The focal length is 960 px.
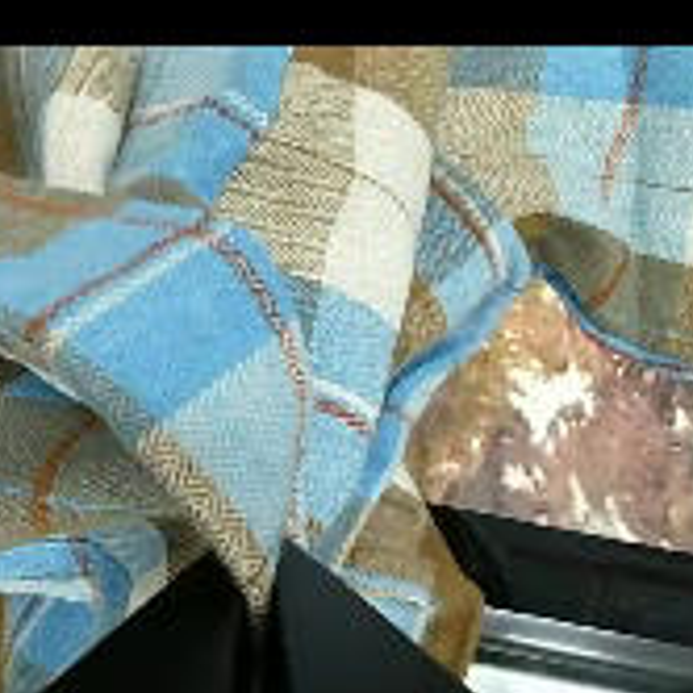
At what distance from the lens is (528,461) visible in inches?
12.40

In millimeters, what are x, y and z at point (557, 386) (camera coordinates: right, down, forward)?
(66, 13, 309)

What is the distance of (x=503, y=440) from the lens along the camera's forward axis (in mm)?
313

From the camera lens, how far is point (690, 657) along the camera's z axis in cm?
35.6

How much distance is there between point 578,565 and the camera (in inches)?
13.75

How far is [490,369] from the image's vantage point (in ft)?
1.014

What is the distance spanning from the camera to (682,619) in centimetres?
35.3

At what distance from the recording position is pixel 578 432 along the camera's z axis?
312 mm

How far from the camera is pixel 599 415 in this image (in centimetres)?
31.0

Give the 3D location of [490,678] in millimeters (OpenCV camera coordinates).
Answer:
(55, 126, 360)

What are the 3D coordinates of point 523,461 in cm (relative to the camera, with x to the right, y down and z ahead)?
(5.7, 3.7, 31.5)

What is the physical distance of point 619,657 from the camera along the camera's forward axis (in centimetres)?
35.8
